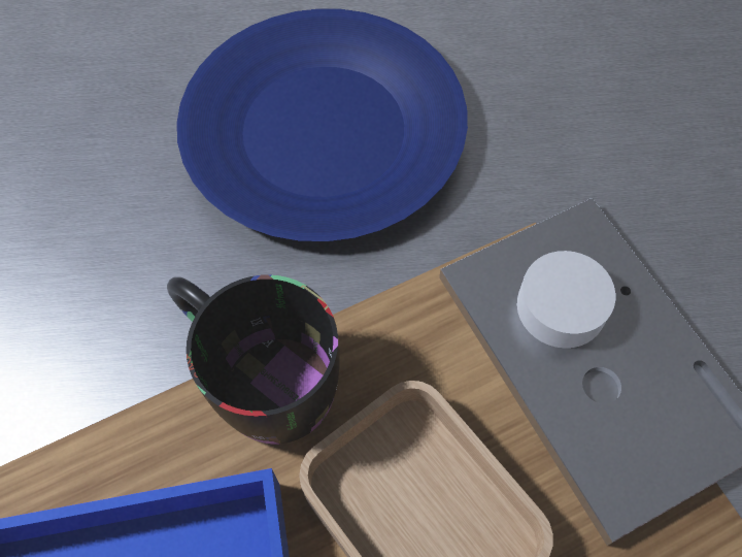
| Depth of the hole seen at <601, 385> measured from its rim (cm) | 0.6 |
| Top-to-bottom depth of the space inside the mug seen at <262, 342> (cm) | 7.0 |
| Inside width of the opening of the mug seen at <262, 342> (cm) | 7.3 |
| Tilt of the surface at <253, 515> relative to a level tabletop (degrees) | 0 |
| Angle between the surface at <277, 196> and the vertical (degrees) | 68 |
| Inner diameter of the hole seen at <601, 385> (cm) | 2.2 |
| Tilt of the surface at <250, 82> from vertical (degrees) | 68 |
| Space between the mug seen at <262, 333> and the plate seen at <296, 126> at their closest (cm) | 5.5 |
